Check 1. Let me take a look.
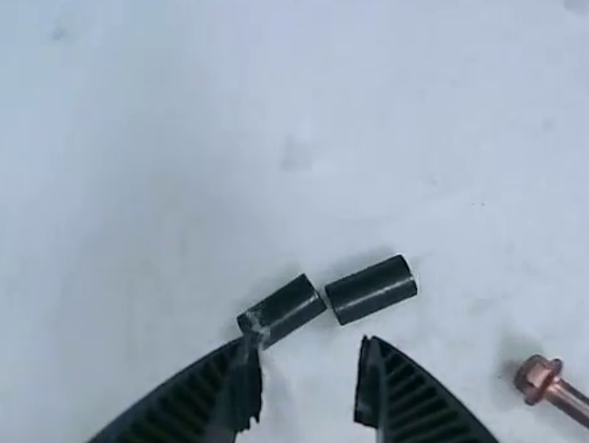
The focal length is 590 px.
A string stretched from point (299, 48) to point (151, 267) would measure 12 cm.
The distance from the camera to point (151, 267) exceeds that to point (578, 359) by 4 cm.
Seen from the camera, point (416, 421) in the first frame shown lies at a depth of 10 cm.
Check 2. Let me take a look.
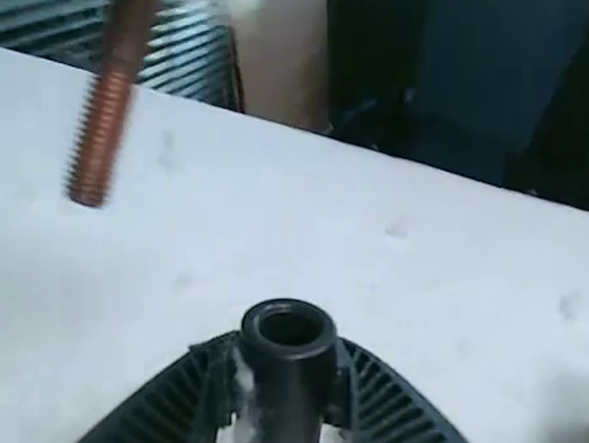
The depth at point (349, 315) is 32 cm.
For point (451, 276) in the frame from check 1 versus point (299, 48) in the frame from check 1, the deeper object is point (299, 48) in the frame from check 1.
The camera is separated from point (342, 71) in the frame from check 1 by 27 cm.
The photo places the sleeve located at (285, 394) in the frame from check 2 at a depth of 12 cm.
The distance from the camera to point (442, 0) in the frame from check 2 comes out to 47 cm.
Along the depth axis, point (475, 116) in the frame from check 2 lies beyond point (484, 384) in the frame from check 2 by 21 cm.
